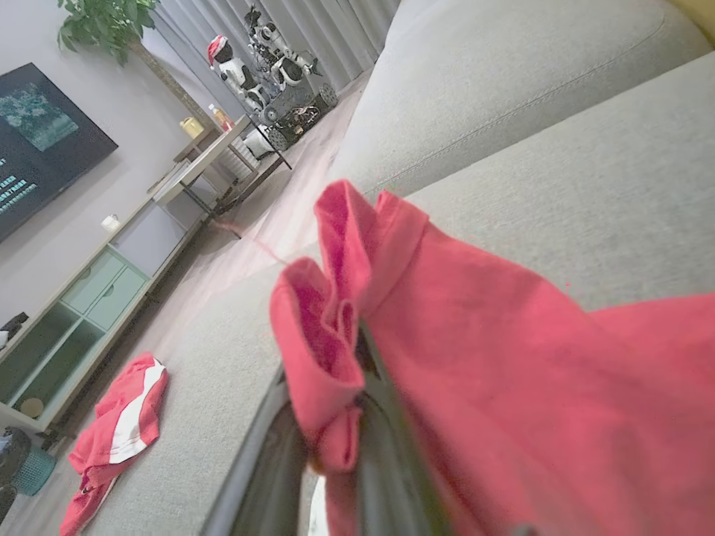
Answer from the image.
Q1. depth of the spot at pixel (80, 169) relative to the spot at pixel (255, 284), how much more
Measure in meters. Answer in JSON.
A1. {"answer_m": 1.82}

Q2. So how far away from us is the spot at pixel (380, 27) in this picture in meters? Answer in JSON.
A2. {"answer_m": 3.24}

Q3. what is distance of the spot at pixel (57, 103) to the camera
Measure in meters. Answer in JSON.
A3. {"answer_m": 2.35}

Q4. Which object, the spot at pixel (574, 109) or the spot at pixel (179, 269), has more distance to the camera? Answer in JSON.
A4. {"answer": "spot at pixel (179, 269)"}

